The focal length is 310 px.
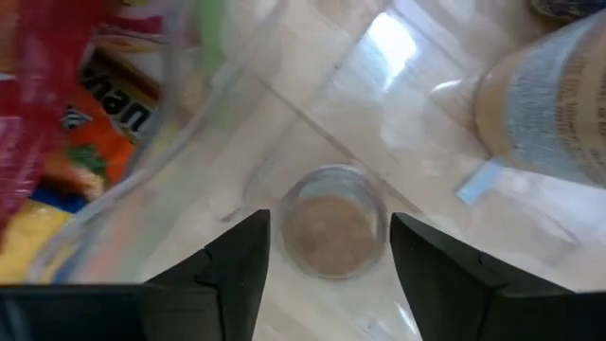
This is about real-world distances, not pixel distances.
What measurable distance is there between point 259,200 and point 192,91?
2.60 inches

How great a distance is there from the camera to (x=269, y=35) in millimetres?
155

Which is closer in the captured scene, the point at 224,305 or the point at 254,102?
the point at 224,305

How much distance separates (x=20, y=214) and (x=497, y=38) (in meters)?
0.201

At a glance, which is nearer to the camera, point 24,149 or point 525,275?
point 525,275

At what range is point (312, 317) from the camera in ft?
0.577

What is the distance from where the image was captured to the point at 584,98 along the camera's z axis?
0.251 feet

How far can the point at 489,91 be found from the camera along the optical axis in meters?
0.128

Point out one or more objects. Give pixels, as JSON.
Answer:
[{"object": "small glass jar", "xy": [331, 232]}]

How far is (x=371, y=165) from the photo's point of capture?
0.158m

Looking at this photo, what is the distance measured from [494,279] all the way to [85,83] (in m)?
0.154

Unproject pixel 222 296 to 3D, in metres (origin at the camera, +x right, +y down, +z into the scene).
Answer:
(-0.016, 0.024, 0.060)

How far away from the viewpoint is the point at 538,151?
0.100 metres

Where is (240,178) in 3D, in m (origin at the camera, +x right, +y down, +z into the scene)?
(-0.034, 0.003, 0.169)

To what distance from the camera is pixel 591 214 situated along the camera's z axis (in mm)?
146

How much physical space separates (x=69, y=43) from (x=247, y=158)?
99mm

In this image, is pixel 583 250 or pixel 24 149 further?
pixel 583 250

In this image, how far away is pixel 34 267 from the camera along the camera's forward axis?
0.107 metres
